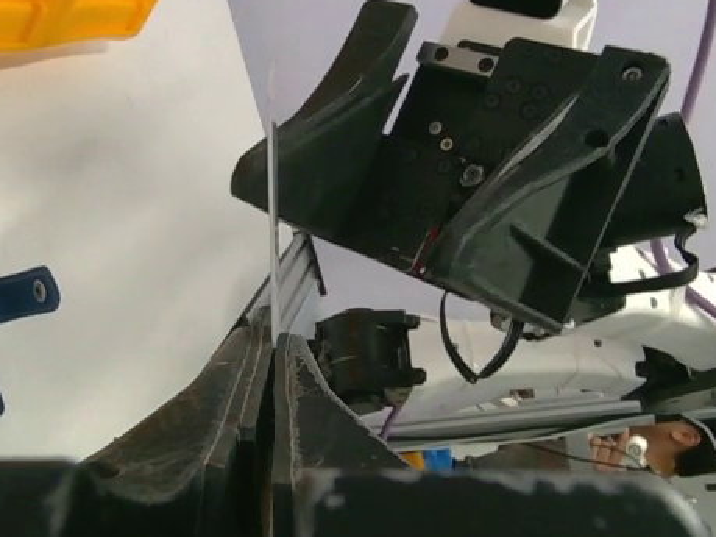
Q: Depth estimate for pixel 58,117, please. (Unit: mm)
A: 393
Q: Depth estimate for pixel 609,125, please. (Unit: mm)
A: 227
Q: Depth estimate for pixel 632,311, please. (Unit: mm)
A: 440
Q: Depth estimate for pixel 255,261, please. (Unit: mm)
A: 687
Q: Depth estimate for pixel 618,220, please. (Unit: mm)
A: 318
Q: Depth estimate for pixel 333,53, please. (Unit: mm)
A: 774
